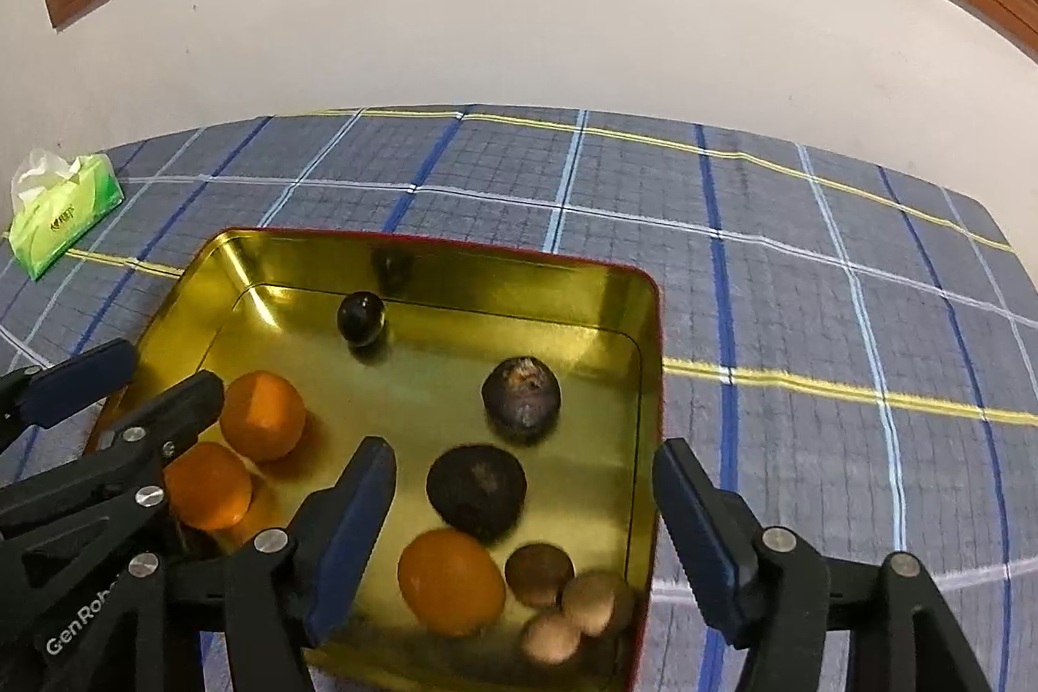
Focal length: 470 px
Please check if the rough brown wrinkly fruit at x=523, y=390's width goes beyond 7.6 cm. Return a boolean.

false

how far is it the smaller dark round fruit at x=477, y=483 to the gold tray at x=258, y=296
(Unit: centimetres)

18.2

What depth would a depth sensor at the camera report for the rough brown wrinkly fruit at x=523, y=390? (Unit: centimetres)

19.5

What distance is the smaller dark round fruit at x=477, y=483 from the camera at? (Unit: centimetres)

16.4

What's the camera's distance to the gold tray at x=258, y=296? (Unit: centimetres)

25.2

